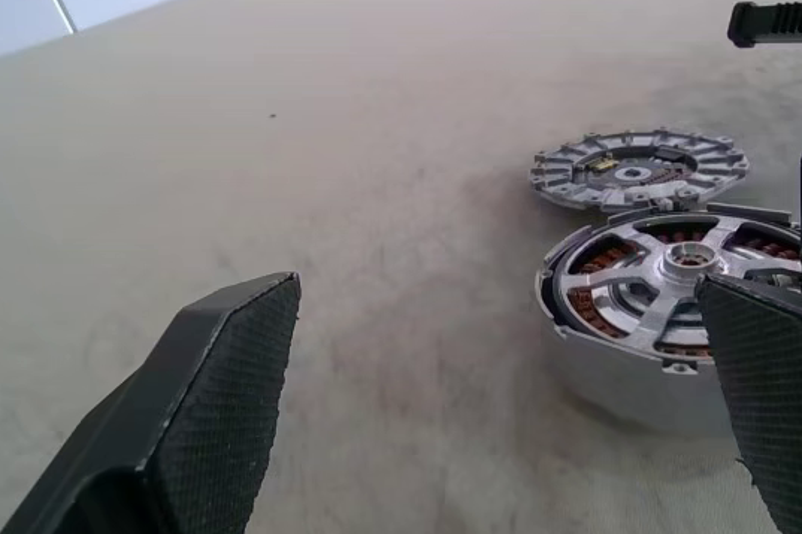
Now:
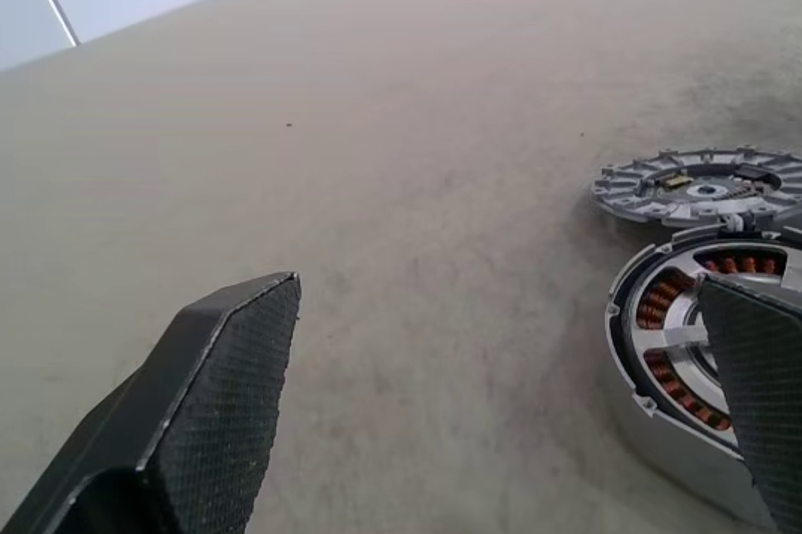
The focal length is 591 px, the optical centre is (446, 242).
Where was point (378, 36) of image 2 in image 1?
[367, 31]
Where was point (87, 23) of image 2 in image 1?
[84, 11]
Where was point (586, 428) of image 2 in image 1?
[527, 410]
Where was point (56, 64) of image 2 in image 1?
[51, 52]
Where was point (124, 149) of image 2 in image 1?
[112, 136]
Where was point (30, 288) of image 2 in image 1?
[12, 267]
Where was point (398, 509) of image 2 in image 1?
[342, 480]
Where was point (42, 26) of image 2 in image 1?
[40, 14]
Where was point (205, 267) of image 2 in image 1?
[180, 251]
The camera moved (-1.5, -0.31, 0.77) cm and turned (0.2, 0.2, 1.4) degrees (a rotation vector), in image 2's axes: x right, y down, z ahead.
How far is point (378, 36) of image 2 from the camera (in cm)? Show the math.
Same point in image 1: (367, 31)
Lens distortion: small
With the camera's turn undone = (367, 31) rotated by (-0.2, -0.2, -1.4) degrees = (360, 35)
Parallax in x = 360 - 378 = -18 px
Pixels from centre = 360 - 446 = -86 px
Depth = (focal length * move right - pixels from centre * move ahead) / parallax = (591 * (-1.5) - (-86) * 0.77) / (-18) = (-886.5 - (-66.22)) / (-18) = -820.28 / (-18) = 45.6 cm
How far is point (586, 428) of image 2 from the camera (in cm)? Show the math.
Same point in image 1: (527, 410)
Lens distortion: small
With the camera's turn undone = (527, 410) rotated by (-0.2, -0.2, -1.4) degrees = (529, 410)
Parallax in x = 529 - 586 = -57 px
Pixels from centre = 529 - 446 = 83 px
Depth = (focal length * move right - pixels from centre * move ahead) / parallax = (591 * (-1.5) - 83 * 0.77) / (-57) = (-886.5 - 63.91) / (-57) = -950.41 / (-57) = 16.7 cm
